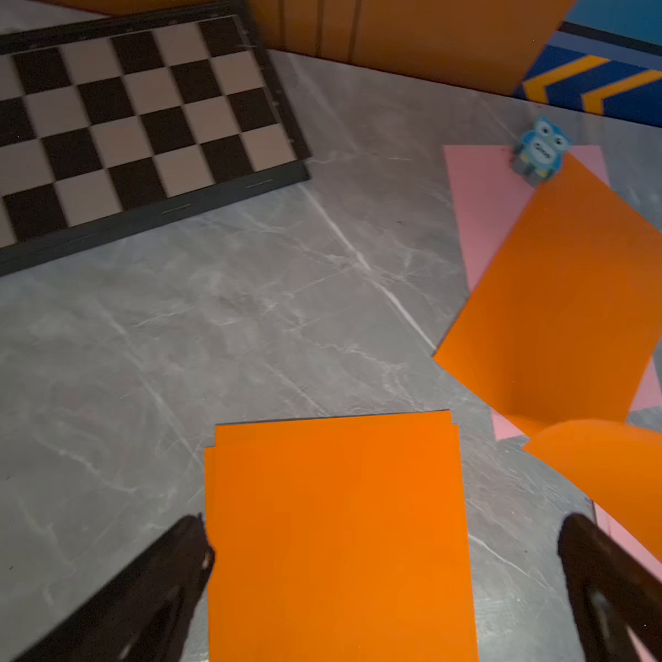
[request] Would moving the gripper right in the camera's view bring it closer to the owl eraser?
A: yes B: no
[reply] A: yes
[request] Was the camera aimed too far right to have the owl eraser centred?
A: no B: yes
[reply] A: no
